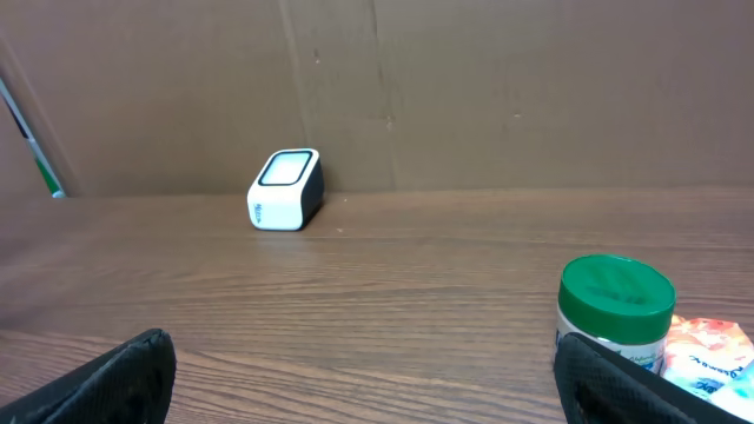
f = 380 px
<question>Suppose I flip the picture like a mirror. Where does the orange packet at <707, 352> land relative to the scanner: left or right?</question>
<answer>Left</answer>
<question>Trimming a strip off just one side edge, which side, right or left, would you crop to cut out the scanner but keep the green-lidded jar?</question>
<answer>Left</answer>
